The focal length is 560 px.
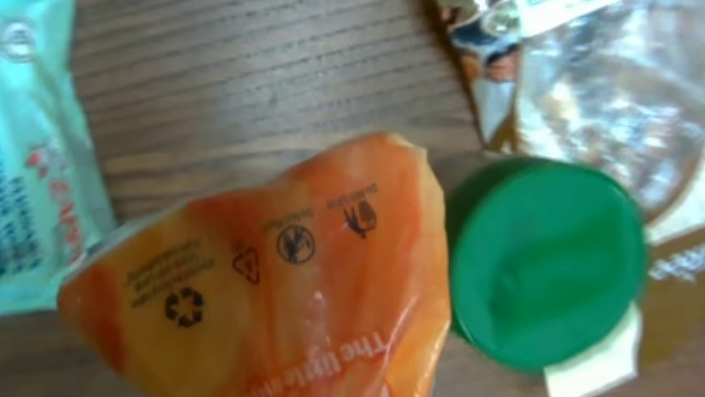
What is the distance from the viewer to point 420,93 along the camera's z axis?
0.799 ft

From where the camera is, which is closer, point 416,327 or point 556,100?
point 416,327

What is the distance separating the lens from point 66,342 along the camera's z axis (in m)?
0.217

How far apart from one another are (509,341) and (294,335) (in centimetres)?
12.2

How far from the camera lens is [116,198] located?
0.216 meters

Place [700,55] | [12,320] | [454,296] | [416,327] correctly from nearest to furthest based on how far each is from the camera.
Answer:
[416,327] < [454,296] < [12,320] < [700,55]

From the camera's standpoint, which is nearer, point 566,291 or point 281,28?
point 566,291

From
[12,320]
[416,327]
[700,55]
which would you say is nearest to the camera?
[416,327]

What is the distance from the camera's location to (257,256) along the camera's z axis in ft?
0.231

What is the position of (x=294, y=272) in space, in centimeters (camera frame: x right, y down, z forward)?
(-0.7, 0.9, 7.0)

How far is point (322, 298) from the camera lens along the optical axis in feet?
0.226

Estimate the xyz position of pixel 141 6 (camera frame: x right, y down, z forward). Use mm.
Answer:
(-80, -73, 211)

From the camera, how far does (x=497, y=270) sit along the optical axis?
169mm

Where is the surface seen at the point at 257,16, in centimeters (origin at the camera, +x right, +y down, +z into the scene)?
(-3.8, -7.1, 22.3)

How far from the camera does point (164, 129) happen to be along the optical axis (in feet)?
0.716

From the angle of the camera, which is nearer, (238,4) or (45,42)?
(45,42)

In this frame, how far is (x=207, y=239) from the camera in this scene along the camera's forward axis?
72 millimetres

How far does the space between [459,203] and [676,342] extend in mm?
159

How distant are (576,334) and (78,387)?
7.64 inches

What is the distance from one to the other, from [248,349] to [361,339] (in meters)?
0.014

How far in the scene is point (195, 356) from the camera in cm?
6.6

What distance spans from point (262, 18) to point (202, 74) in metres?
0.033

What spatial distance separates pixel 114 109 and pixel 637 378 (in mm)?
281
